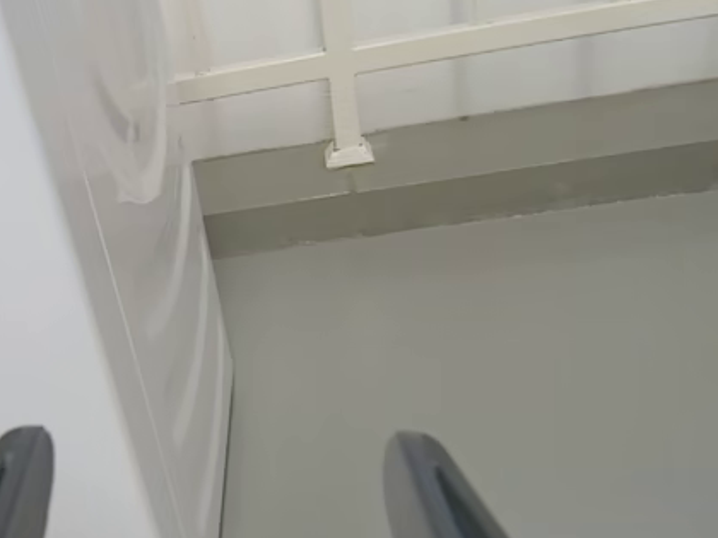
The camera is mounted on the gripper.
From the camera, how far is the point near x=57, y=267? Answer in a sentence.
Answer: The scene depth at the point near x=57, y=267 is 15.8 inches.
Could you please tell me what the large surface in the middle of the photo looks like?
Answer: Smooth, plain and grey
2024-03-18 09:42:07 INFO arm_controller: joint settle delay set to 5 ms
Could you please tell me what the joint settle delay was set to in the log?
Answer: 5 ms
How far does the point at x=113, y=417 lie from the point of view of this shot? Answer in a sentence.
Answer: By my estimate, the point at x=113, y=417 is 17.5 inches from the camera.
The point near x=57, y=267 and the point at x=607, y=60: distance? Answer in a sentence.
Answer: distance from the point near x=57, y=267 to the point at x=607, y=60 is roughly 42.1 inches
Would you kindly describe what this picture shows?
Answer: A gripper's dark finger tips are over a plain grey floor, with a glossy white surface on the left and a cream railing along a raised edge at the top.
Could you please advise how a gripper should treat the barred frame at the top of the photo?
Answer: Avoid bumping or pulling it
Measure how far the point at x=113, y=417 and the point at x=231, y=122 are from each other. Answer in a sentence.
Answer: The point at x=113, y=417 and the point at x=231, y=122 sit about 32.3 inches from each other.
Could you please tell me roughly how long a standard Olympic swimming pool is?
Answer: A standard Olympic swimming pool is 50 metres long.
